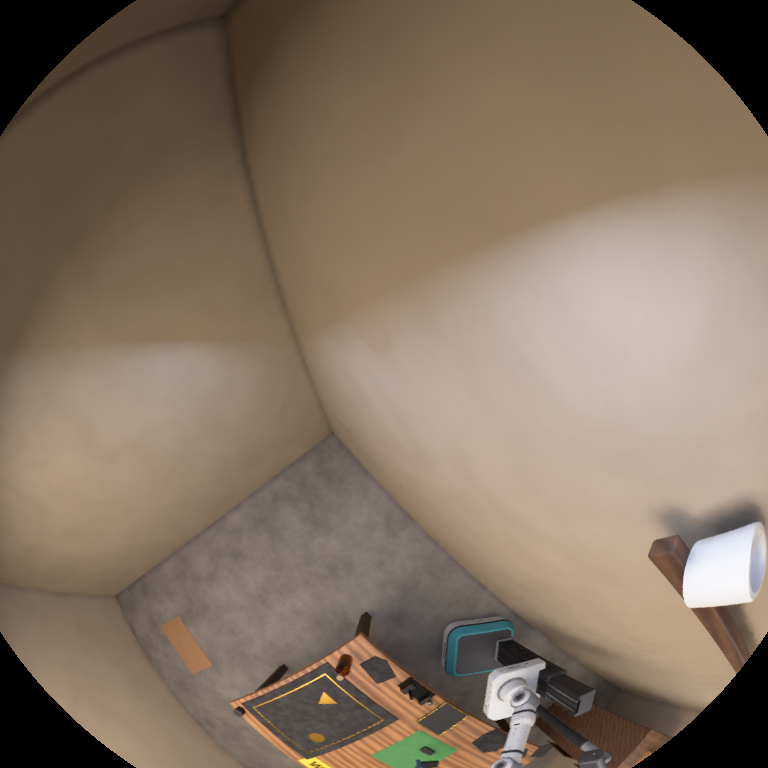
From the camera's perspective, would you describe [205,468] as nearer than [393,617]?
Yes

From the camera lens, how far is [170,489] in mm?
1262

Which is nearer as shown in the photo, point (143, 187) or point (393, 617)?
point (143, 187)

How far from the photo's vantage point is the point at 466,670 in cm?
108.8

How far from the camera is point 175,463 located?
1.192 m

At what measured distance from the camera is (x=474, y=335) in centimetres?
39.6

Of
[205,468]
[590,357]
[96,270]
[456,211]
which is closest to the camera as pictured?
[590,357]

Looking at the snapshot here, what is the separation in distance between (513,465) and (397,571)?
1772 millimetres

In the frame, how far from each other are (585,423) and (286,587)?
2.279 metres

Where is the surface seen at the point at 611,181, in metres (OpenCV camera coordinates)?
(0.192, -0.171, 0.129)

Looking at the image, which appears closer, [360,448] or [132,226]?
[132,226]

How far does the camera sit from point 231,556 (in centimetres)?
173.2

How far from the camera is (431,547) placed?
1850 mm

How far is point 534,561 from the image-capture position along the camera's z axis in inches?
27.00

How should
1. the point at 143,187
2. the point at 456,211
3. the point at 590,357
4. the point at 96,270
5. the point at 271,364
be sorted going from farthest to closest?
the point at 271,364, the point at 96,270, the point at 143,187, the point at 456,211, the point at 590,357

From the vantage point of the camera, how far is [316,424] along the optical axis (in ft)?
6.829

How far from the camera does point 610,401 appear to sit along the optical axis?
256mm

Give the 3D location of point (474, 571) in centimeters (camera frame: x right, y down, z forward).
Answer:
(63.2, 130.9, 154.3)

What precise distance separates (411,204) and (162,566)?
3.119m

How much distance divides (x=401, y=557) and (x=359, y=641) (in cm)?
90.3

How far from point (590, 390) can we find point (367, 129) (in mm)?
464

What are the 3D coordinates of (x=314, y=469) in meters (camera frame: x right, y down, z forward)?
(-0.583, 0.717, 2.187)

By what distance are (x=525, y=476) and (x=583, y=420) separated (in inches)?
9.14
